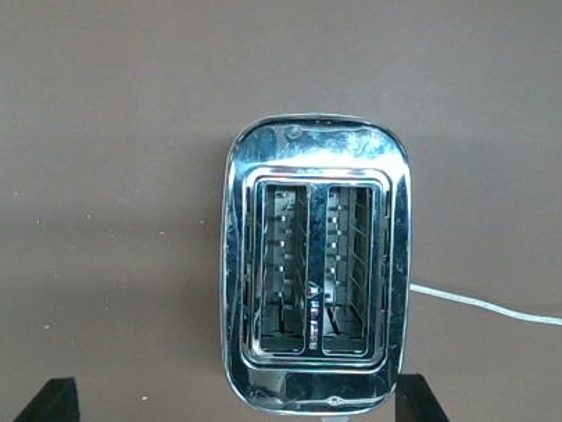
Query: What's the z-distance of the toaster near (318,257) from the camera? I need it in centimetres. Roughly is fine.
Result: 44 centimetres.
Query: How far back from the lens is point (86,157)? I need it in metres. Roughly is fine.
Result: 0.61 metres.
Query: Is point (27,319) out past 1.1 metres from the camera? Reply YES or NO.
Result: NO.
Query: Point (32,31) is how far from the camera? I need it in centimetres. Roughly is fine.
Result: 60 centimetres.
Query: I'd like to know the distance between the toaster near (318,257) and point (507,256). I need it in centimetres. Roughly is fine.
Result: 29 centimetres.
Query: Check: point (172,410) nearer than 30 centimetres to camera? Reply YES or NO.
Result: NO.
